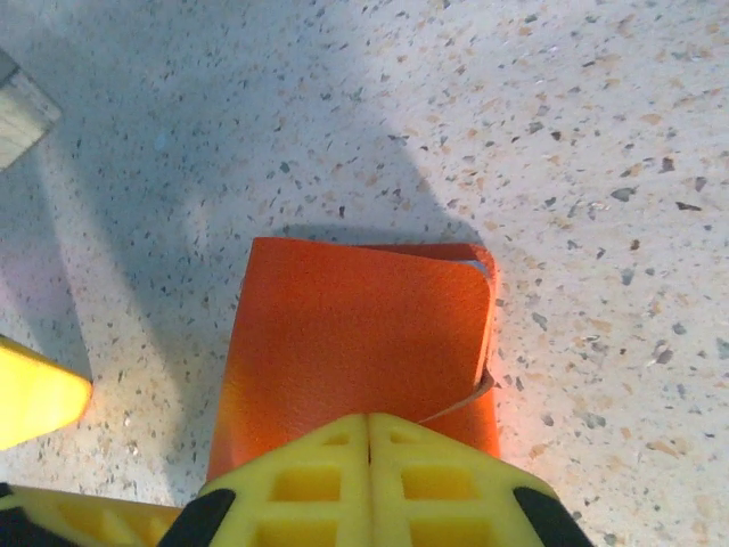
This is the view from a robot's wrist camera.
[request] Please estimate how far the card holder at (359, 342) lies ahead of the gripper tips along its pointing axis. Use inches. Answer in a sentence.
[reply] Looking down the gripper's axis, the fingertips are behind the card holder at (359, 342) by 0.5 inches.
[request] how do i move the hand so it points straight at the card holder at (359, 342), left/right and up/down
Use inches. Answer in a sentence.
[reply] The end effector points straight at the card holder at (359, 342) after shifting 0.1 inches left and 0.7 inches up.
